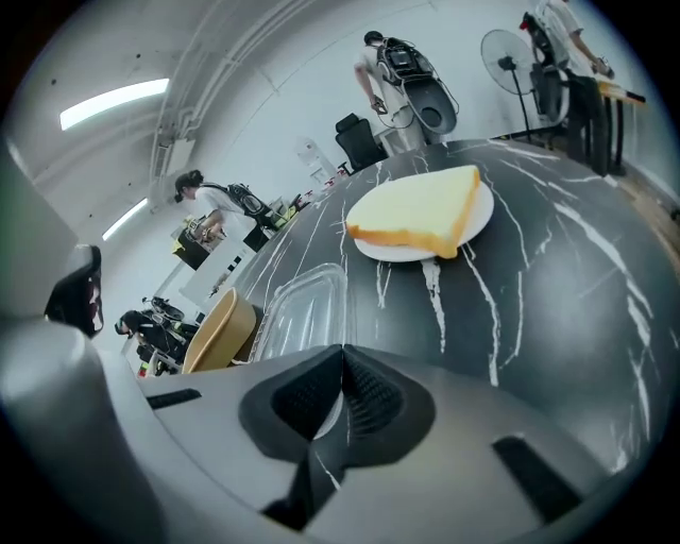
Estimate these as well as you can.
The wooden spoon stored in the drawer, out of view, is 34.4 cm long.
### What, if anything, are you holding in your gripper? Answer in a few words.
Nothing

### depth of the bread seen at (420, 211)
The camera is 12.0 cm from the bread seen at (420, 211).

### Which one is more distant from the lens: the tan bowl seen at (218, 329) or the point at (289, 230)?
The point at (289, 230) is further.

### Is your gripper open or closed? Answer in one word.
Closed

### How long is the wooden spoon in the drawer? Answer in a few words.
34.4 cm

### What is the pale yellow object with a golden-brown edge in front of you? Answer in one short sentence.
It is a slice of bread.

